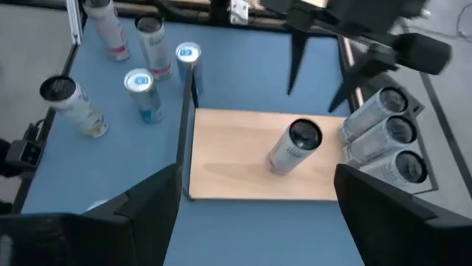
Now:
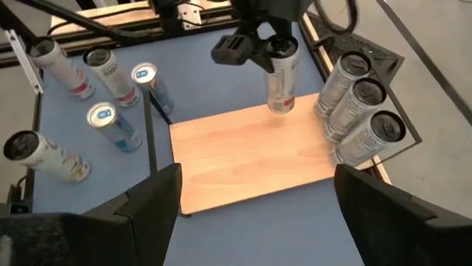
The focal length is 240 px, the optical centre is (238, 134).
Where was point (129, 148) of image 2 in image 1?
[151, 119]
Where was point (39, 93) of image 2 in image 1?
[76, 43]
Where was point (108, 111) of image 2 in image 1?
[146, 79]
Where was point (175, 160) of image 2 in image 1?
[194, 145]
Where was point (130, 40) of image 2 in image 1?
[177, 17]
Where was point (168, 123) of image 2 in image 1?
[195, 105]
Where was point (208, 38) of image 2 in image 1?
[251, 35]
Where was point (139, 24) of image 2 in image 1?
[190, 4]
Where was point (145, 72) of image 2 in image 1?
[190, 51]
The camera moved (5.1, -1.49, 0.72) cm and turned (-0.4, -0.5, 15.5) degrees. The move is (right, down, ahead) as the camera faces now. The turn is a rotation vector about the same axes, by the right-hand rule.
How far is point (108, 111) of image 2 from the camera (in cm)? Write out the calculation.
Same point in image 1: (146, 79)
Lens distortion: small
With the camera's turn undone = (146, 79) rotated by (0.4, 0.5, -15.5) degrees = (137, 104)
Parallax in x = 137 - 108 = 29 px
Pixels from centre = 137 - 238 = -101 px
Depth = (focal length * move right - pixels from centre * move ahead) / parallax = (240 * 5.1 - (-101) * 0.72) / 29 = (1224 - (-72.72)) / 29 = 1296.72 / 29 = 44.7 cm
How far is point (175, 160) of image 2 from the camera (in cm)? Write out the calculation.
Same point in image 1: (194, 145)
Lens distortion: small
With the camera's turn undone = (194, 145) rotated by (0.4, 0.5, -15.5) degrees = (200, 154)
Parallax in x = 200 - 175 = 25 px
Pixels from centre = 200 - 238 = -38 px
Depth = (focal length * move right - pixels from centre * move ahead) / parallax = (240 * 5.1 - (-38) * 0.72) / 25 = (1224 - (-27.36)) / 25 = 1251.36 / 25 = 50.1 cm
